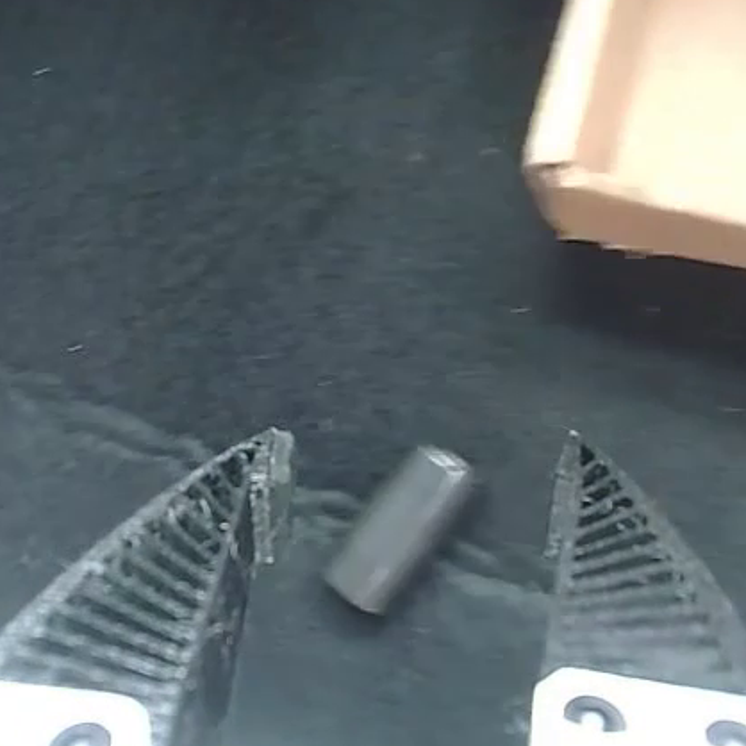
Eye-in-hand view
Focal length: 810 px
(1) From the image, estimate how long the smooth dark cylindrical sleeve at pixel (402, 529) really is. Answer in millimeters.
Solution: Estimated 42 mm.
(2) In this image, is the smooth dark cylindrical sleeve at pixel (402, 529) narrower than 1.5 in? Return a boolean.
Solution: True
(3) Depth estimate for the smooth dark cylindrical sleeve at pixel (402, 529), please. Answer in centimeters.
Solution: It's 17.8 cm away.
